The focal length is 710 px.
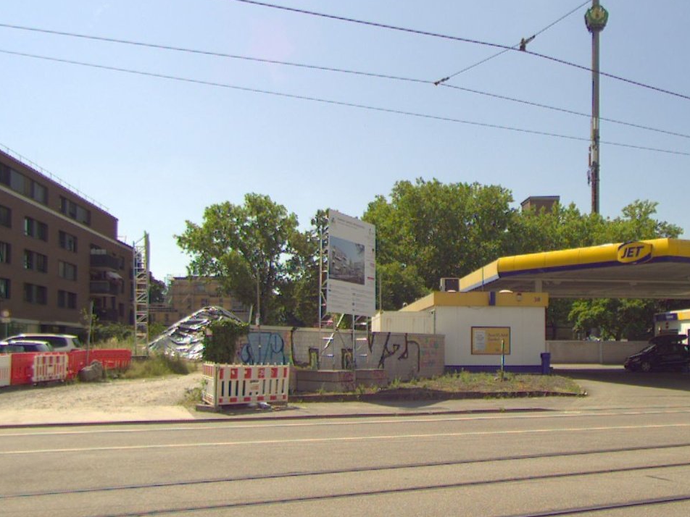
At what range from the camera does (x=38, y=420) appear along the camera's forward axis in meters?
15.0

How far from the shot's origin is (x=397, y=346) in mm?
27513

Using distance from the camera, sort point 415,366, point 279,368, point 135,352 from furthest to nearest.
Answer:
point 135,352 > point 415,366 > point 279,368

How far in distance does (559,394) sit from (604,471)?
14051mm

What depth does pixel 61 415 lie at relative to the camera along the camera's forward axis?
15380 millimetres

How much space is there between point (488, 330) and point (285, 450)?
23.2 meters

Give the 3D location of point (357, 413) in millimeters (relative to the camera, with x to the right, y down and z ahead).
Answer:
(306, 3442, 16316)

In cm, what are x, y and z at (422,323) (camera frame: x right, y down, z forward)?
(352, 282, 3184)

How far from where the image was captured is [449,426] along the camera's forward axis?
12761 mm

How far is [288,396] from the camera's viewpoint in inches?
770

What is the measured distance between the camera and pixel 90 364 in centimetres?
2712

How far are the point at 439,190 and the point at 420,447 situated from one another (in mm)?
65661

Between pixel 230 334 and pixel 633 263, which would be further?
pixel 633 263

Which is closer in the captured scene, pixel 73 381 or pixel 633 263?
pixel 73 381

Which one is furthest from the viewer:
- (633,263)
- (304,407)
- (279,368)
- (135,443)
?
(633,263)

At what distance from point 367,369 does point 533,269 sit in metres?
14.7

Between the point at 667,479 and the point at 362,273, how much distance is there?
1656 cm

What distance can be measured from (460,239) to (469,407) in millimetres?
54725

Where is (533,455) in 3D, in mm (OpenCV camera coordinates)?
(2581, 2596, 9424)

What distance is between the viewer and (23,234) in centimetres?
6722

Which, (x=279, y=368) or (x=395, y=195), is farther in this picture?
(x=395, y=195)

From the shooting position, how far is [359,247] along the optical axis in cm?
2358

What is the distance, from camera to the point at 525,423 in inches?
517
